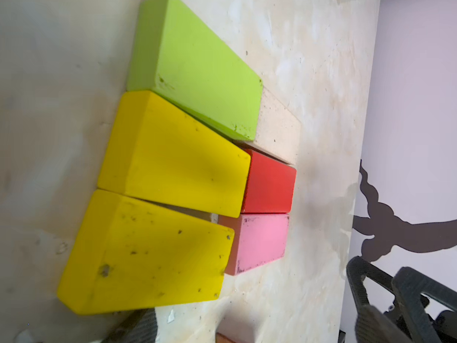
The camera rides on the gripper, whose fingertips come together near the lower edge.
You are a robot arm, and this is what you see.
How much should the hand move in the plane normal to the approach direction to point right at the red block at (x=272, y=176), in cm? Right by 1.2 cm and up by 2.6 cm
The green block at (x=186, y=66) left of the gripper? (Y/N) Y
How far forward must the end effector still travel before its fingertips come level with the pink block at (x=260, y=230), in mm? 49 mm
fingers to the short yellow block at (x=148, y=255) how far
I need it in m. 0.047 m
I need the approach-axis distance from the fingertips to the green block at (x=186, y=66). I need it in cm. 2.4 cm
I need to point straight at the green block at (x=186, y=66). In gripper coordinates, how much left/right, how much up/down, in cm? Left by 2.1 cm and up by 8.3 cm
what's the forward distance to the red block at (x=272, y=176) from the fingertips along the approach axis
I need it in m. 0.065 m
